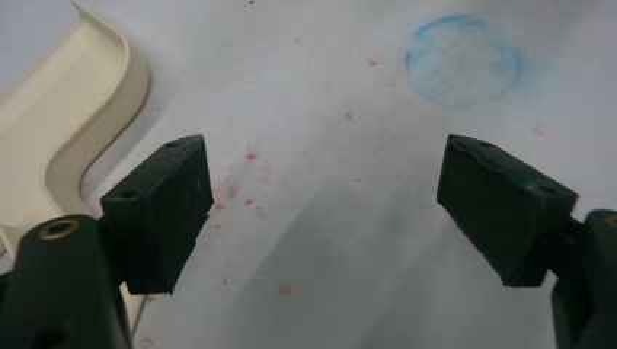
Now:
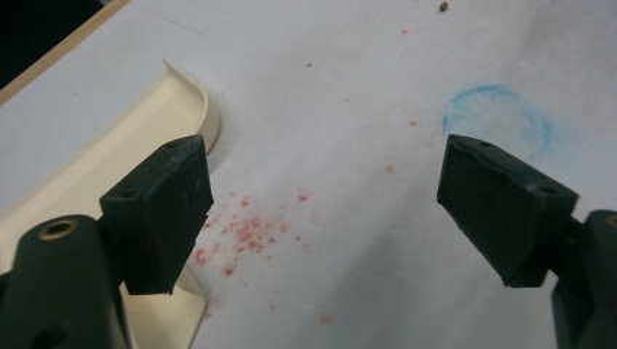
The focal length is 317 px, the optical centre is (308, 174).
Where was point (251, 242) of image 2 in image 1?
hidden
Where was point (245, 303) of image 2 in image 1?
[192, 280]
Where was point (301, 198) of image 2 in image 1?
[251, 156]
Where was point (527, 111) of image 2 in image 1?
[496, 41]
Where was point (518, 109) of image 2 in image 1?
[487, 40]
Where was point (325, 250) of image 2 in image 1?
[280, 213]
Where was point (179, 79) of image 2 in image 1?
[94, 24]
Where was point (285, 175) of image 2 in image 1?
[231, 131]
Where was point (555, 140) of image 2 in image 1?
[526, 72]
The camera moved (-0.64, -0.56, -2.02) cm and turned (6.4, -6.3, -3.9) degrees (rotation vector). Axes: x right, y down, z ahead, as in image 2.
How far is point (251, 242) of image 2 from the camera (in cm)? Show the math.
In image 1: hidden, so can't triangulate
Estimated depth ~ 15.8 cm
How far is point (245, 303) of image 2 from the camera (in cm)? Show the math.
In image 1: (192, 280)
Lens distortion: small
Corrected for the turn = (192, 280) rotated by (-6.4, 6.3, 3.9) degrees = (218, 309)
Parallax in x = 218 - 245 = -27 px
Pixels from centre = 218 - 308 = -90 px
Depth = (focal length * move right - pixels from centre * move ahead) / parallax = (317 * (-0.64) - (-90) * (-2.02)) / (-27) = (-202.88 - 181.8) / (-27) = -384.68 / (-27) = 14.2 cm
